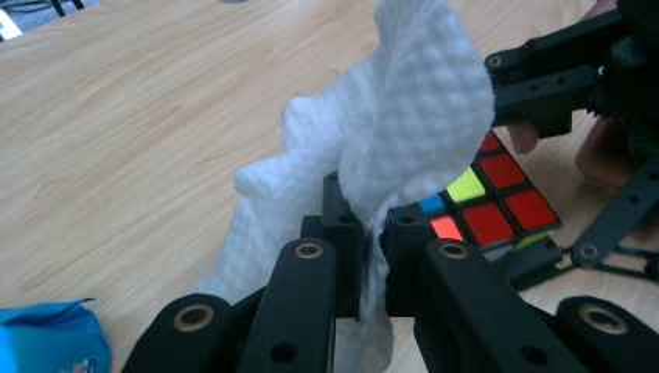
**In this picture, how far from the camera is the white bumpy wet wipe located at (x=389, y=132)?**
Approximately 7.6 cm.

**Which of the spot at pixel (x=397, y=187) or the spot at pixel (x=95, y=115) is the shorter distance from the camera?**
The spot at pixel (x=397, y=187).

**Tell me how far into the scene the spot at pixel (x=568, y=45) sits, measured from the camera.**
Approximately 14.1 cm.

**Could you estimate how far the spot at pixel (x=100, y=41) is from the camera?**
Approximately 30.9 cm.

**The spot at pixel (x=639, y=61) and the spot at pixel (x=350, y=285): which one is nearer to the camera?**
The spot at pixel (x=350, y=285).

